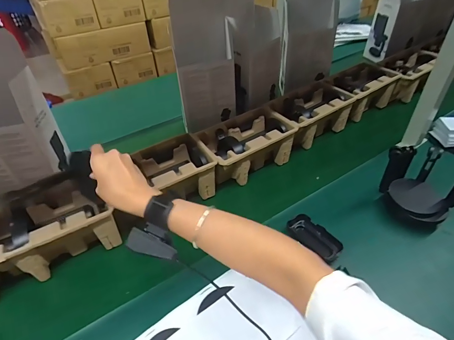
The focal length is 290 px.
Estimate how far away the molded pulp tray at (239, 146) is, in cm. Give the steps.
Endpoints: (215, 168), (297, 127)
Physical span ≈ 23.3 cm
Span in the image = √((297 − 215)² + (168 − 127)²) = 92 px
Distance from the camera = focal length × physical span / span in the image = 290 × 23.3 / 92 = 73.4 cm
